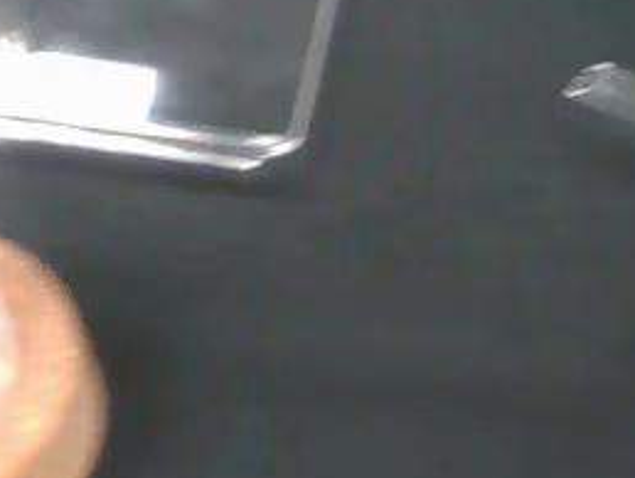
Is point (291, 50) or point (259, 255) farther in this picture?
point (291, 50)

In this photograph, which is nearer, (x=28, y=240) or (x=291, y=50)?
(x=28, y=240)

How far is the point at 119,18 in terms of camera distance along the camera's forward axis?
0.442 metres

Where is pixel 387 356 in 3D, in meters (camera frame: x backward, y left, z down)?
(-0.378, -0.018, 0.030)

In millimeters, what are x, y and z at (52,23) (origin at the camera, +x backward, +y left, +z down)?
(-441, 75, -62)

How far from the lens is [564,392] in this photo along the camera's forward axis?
371mm

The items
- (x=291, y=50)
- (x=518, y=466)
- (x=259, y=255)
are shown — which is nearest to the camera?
(x=518, y=466)

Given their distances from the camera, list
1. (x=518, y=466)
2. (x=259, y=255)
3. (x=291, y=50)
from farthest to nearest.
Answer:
1. (x=291, y=50)
2. (x=259, y=255)
3. (x=518, y=466)

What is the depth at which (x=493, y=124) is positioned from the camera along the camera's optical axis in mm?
419

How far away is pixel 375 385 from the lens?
374mm

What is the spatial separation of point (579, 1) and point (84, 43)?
14.4 cm

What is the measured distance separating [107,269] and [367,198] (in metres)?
0.071

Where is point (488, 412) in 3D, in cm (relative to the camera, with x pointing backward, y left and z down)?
(-36.8, -4.2, 4.3)

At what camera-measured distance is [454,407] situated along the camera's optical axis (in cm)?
37.0

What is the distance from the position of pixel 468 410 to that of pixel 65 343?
0.320 ft

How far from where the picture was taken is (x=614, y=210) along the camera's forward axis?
402 mm

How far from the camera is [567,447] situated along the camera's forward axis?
363 millimetres

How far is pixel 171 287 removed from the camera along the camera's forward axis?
0.391 meters

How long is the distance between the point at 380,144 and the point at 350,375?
2.89 inches

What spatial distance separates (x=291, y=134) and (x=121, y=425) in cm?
9.6

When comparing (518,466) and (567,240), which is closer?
(518,466)

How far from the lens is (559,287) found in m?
0.388

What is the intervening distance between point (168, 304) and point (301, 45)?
0.303 feet
